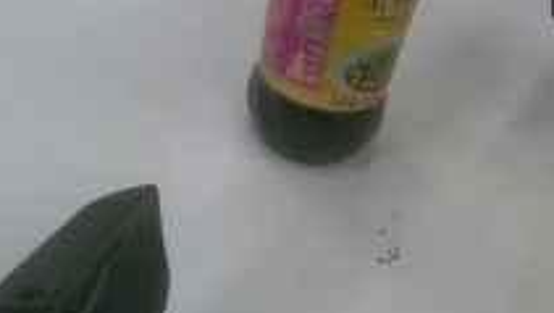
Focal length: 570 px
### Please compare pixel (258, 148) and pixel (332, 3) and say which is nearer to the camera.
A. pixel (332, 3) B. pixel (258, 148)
A

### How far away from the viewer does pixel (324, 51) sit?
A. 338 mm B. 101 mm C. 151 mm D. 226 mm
D

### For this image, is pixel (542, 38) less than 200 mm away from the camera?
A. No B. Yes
A

